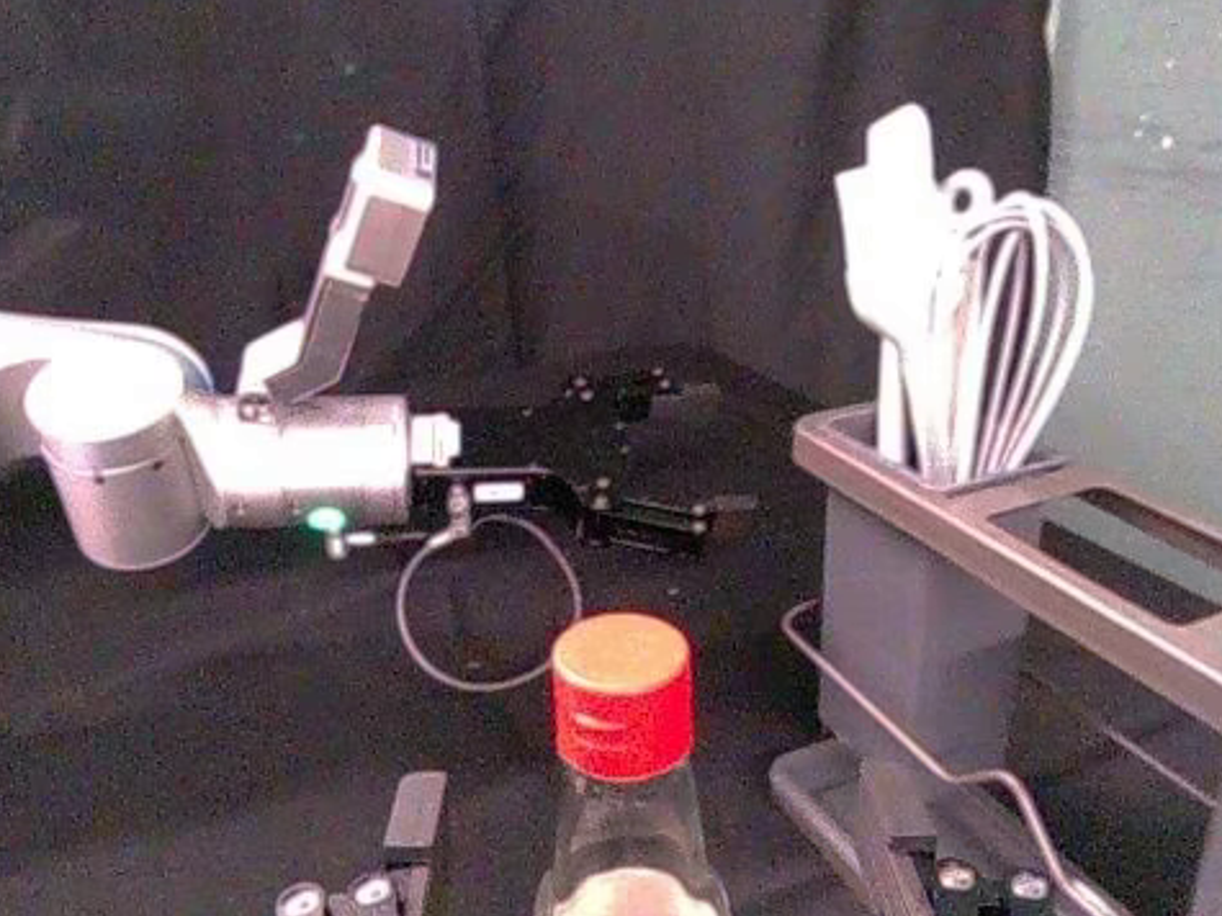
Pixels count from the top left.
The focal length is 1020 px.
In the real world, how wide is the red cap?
Around 2.8 cm across.

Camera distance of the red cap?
20.0 cm from the camera.

